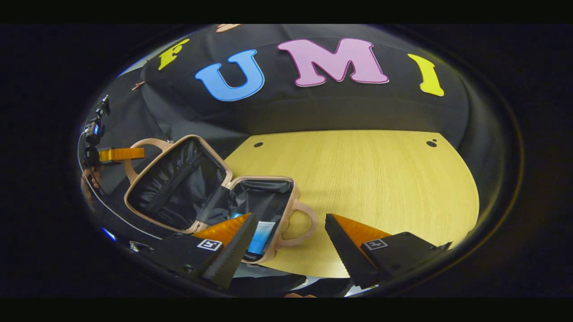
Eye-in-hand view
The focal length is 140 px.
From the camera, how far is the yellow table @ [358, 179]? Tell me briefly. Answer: Estimated at 37.7 centimeters.
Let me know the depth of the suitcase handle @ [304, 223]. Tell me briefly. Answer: About 32.5 centimeters from the camera.
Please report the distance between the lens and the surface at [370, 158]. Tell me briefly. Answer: I'd estimate 42.2 centimeters.
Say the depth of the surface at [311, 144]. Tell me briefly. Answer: Somewhere near 58.4 centimeters.
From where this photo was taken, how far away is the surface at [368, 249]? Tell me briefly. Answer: It's about 6.1 centimeters away.
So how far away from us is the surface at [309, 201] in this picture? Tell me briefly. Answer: The surface at [309, 201] sits about 37.0 centimeters away.
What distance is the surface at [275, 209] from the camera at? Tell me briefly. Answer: It's roughly 37.2 centimeters from the lens.
